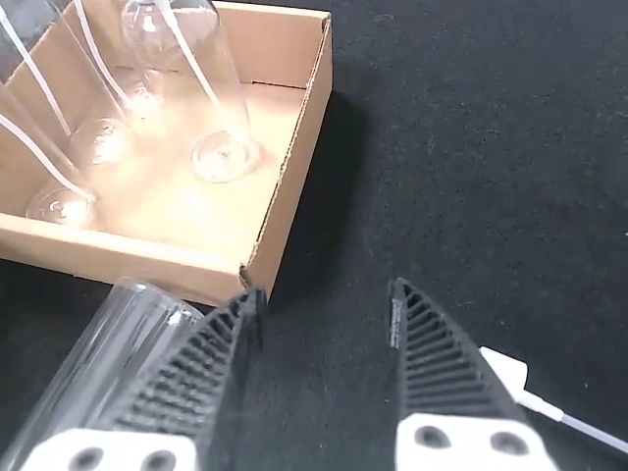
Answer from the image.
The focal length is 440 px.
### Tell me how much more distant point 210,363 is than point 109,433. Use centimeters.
2.2

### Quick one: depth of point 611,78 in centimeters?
30.2

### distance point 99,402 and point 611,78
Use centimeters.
37.3

